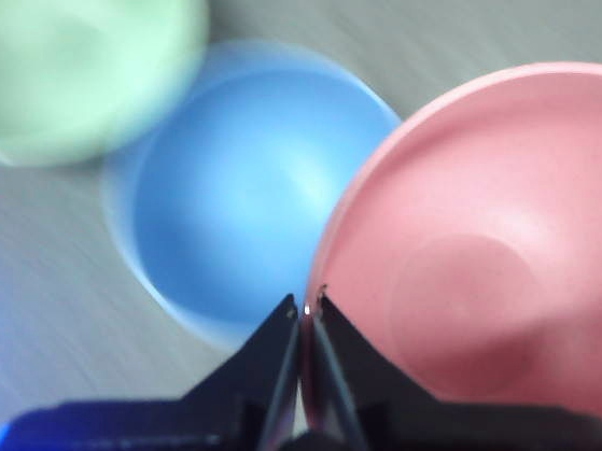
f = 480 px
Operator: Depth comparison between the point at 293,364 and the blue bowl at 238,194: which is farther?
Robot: the blue bowl at 238,194
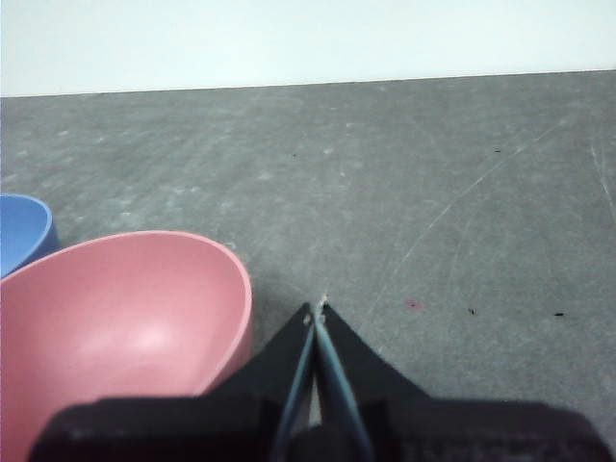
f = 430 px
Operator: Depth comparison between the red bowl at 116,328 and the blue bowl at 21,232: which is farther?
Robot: the blue bowl
